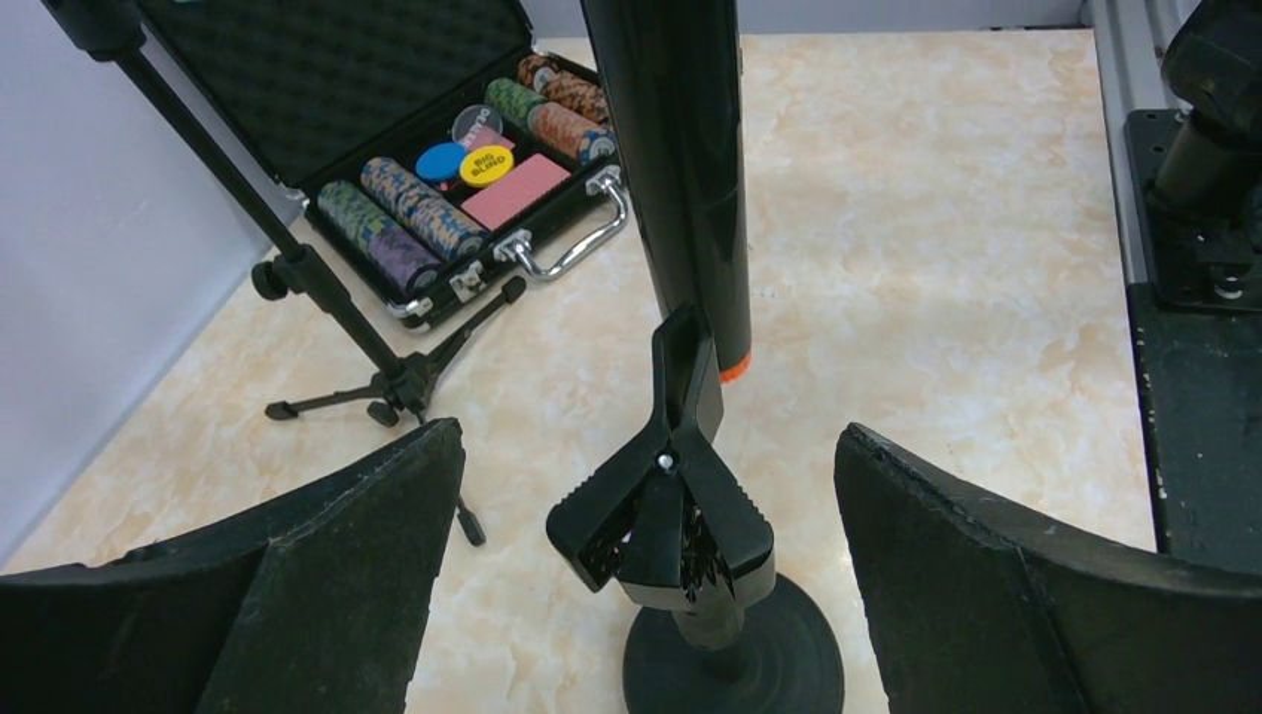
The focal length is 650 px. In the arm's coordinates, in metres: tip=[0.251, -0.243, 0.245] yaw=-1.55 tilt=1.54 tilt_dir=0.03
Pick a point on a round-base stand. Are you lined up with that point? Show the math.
Round-base stand: pixel (777, 676)
Spot straight below the gripper: (645, 451)
Offset right in the image ~ 0.017 m
Offset up in the image ~ -0.007 m
Image right, in the arm's axes = (cos(yaw), sin(yaw)) = (cos(-1.55), sin(-1.55)) = (0.021, -1.000)
Image up, in the arm's axes = (-sin(yaw), cos(yaw)) = (1.000, 0.021)
Move = offset right * image right + offset up * image up = 0.017 * (0.021, -1.000) + (-0.007) * (1.000, 0.021) = (-0.007, -0.017) m
Goal = tip + move = (0.251, -0.243) + (-0.007, -0.017) = (0.244, -0.260) m
Length of the move = sqrt((-0.007)**2 + (-0.017)**2) = 0.018 m
Lined up (within 0.02 m)? 0.018 < 0.02, so yes
